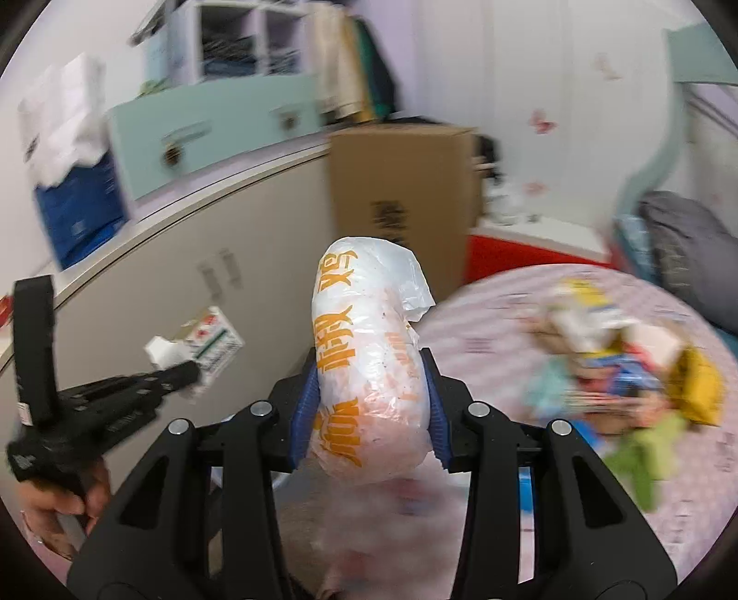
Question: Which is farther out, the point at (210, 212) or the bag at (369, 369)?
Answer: the point at (210, 212)

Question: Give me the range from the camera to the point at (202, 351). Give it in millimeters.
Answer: 201 mm

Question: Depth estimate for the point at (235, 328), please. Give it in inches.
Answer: 28.3 in

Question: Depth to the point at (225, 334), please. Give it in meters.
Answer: 0.222 m

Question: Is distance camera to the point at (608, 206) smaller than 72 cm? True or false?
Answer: false

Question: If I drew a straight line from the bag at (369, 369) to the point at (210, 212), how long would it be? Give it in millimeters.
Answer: 635 mm

